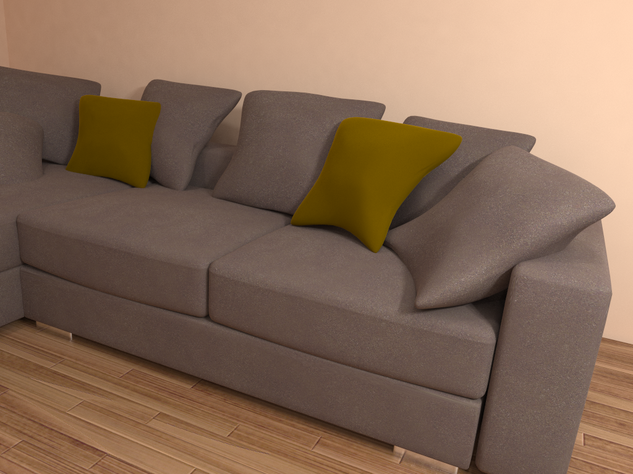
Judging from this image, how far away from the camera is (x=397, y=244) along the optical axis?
2.08 m

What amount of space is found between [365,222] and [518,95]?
121 centimetres

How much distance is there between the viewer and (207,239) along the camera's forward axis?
219 cm

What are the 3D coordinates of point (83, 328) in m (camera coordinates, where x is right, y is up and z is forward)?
(-1.00, -0.39, 2.36)

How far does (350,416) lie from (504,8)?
81.3 inches

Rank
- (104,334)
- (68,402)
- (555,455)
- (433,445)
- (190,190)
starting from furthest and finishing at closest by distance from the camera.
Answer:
(190,190)
(104,334)
(68,402)
(433,445)
(555,455)

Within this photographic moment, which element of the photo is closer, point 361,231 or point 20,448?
point 20,448

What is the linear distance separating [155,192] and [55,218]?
603 mm

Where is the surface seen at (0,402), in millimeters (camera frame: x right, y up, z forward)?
(-1156, -604, 2004)

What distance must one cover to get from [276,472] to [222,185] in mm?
1490

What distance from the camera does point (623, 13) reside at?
248 cm

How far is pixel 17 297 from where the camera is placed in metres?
2.46

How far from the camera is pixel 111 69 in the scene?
3774 mm

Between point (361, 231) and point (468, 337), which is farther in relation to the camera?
point (361, 231)

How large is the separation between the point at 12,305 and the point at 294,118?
1536 mm

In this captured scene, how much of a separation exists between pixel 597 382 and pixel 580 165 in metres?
1.04

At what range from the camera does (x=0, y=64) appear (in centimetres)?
411

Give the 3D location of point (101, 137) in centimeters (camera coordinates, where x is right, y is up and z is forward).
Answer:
(-117, 54, 299)

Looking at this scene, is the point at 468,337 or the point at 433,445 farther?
the point at 433,445

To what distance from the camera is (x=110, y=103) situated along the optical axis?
3.09 meters

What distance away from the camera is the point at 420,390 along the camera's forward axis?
175 centimetres

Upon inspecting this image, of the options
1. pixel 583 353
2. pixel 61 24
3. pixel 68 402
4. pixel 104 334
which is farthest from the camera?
pixel 61 24

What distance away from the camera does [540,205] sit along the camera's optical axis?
1.59 metres
